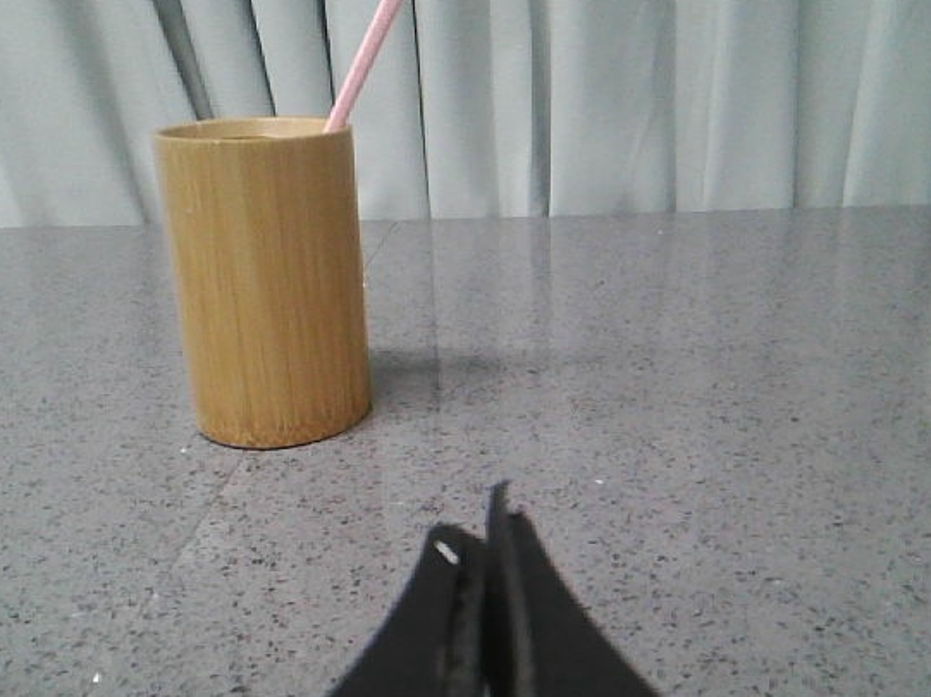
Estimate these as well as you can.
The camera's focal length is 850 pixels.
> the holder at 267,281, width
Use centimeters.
7.7
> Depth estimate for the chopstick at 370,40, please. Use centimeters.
33.9
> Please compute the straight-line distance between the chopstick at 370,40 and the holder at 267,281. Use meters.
0.105
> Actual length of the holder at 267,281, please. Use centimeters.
15.0
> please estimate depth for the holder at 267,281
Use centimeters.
33.9
